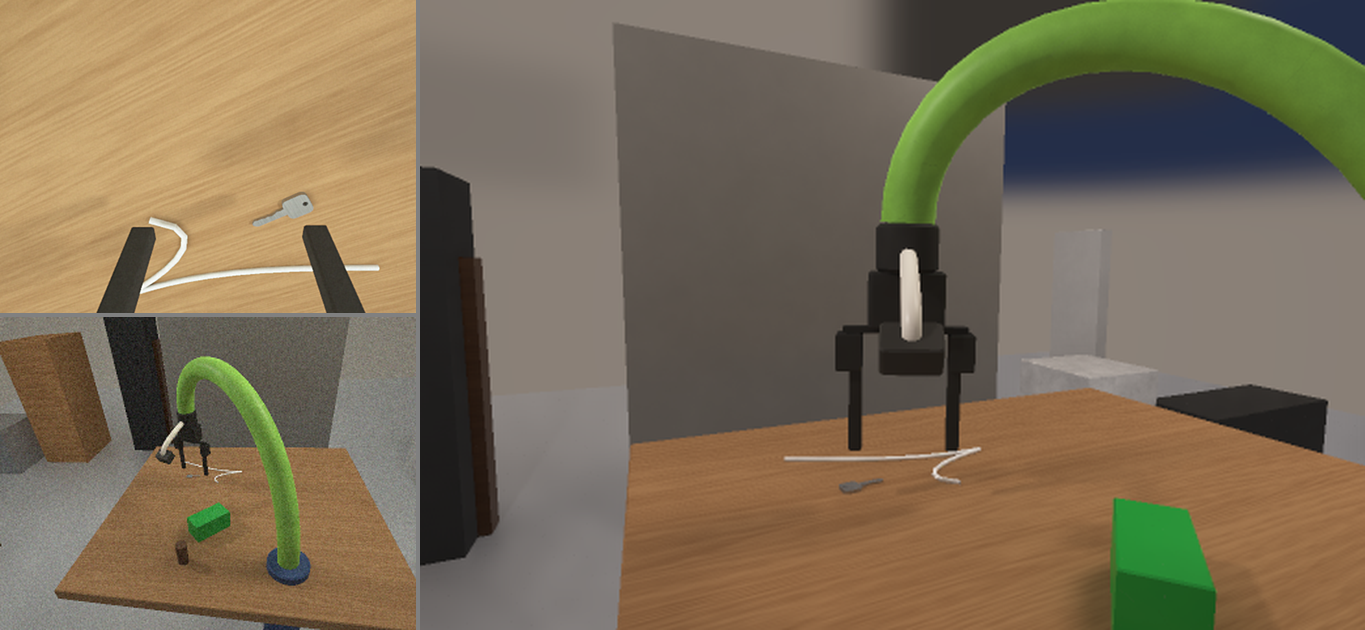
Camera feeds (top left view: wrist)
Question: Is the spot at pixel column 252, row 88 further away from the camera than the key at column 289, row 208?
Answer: no

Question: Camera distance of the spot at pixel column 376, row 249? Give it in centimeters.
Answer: 21.4 centimeters

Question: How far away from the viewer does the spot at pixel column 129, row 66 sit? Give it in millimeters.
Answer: 148 millimeters

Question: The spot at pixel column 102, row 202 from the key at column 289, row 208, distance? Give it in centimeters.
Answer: 13.5 centimeters

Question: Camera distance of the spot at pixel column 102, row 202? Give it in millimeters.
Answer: 200 millimeters

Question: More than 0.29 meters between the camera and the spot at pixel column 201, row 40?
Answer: no

